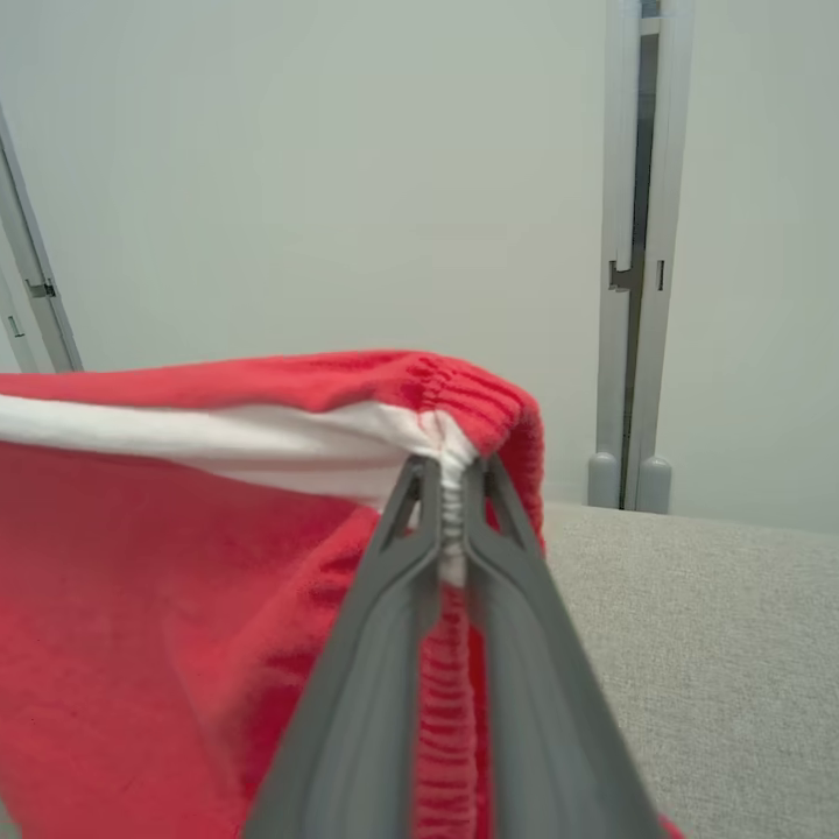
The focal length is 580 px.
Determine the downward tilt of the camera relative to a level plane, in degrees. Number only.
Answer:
21
